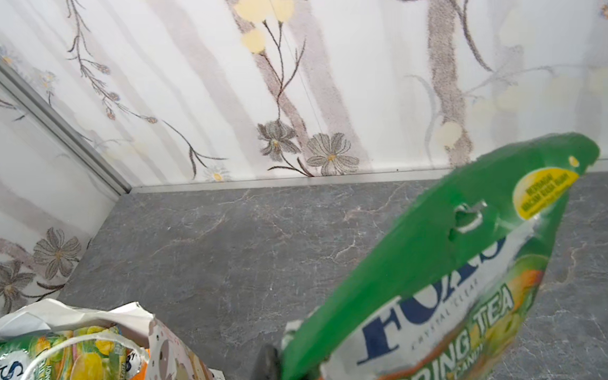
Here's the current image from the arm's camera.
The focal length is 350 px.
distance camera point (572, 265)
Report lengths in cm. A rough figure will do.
Close to 46 cm.
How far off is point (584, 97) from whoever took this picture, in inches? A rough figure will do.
19 in, roughly.
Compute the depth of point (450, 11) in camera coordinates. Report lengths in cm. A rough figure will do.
The depth is 45 cm.
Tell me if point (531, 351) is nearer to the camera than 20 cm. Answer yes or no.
no
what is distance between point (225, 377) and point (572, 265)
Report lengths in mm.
Best guess: 469 mm.
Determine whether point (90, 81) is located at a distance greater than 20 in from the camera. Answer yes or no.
yes
